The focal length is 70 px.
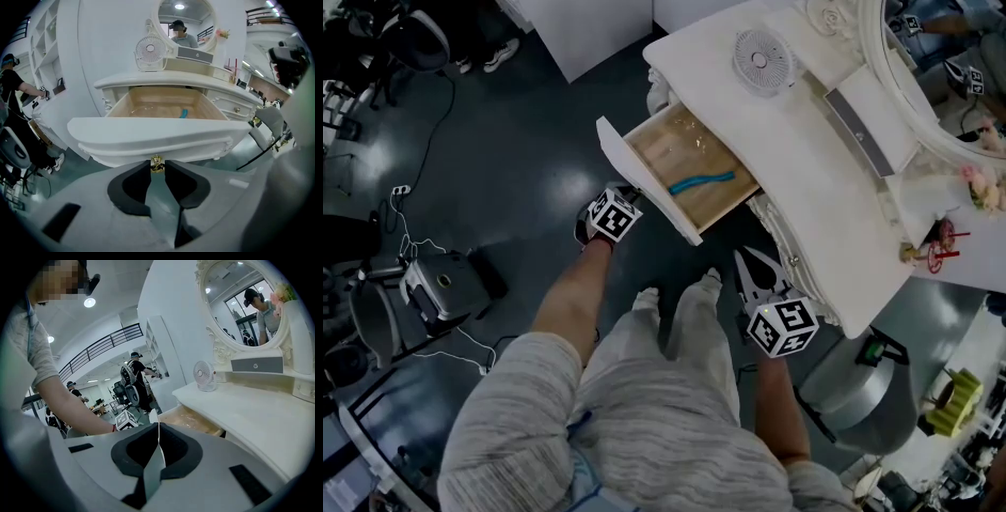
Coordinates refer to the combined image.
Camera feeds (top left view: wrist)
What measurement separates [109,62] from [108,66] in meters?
0.04

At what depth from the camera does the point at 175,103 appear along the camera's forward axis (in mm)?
356

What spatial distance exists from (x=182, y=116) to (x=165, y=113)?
7.1 centimetres

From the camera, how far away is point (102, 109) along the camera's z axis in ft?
2.71

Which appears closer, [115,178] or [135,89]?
[115,178]

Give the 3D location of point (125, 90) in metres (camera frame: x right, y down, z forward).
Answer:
(-0.137, -0.146, 0.288)

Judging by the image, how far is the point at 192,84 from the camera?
0.24m

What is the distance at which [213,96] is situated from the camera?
0.27 meters

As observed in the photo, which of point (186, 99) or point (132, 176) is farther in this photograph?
point (186, 99)

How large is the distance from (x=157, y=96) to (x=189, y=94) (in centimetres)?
15.4

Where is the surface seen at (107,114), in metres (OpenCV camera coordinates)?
(-0.124, -0.026, 0.165)

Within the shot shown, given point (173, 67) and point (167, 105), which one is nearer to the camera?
point (167, 105)

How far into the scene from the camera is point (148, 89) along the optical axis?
32.1cm

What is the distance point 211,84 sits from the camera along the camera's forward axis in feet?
0.76

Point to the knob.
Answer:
(157, 165)

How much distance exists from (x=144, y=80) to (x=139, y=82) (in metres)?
0.02

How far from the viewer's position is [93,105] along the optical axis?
762mm

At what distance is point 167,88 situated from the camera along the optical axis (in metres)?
0.31
